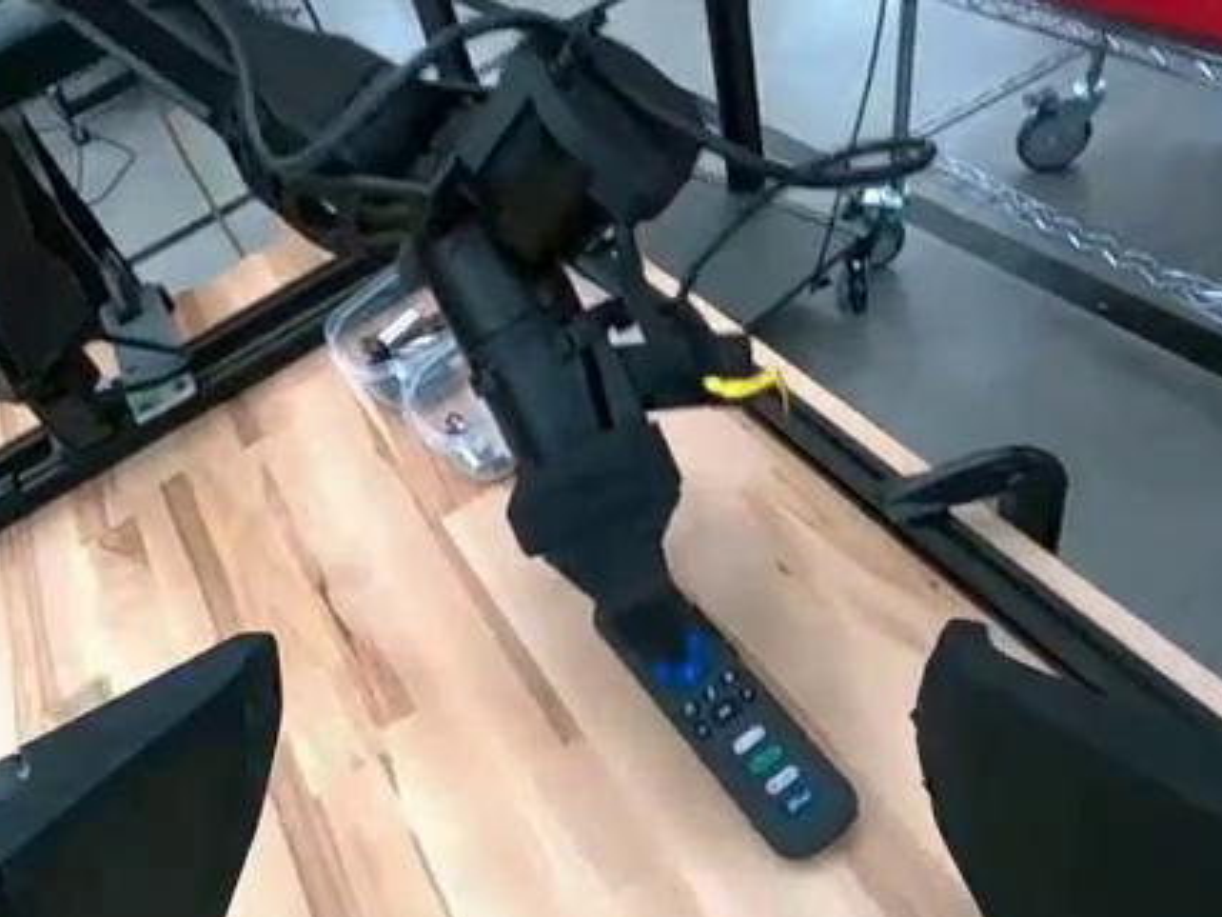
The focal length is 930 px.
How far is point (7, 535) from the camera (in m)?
0.688
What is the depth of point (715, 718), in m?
0.409
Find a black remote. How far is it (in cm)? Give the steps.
Position in the image: (789, 789)
Edges: (634, 604), (831, 841)
Size in pixels = sqrt((831 - 634)^2 + (841 - 604)^2) = 308 px
True size: about 12.3 cm
Distance from the camera = focal length * true size / size in pixels = 930 * 12.3 / 308 = 37.1 cm
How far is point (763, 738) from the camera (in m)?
0.397
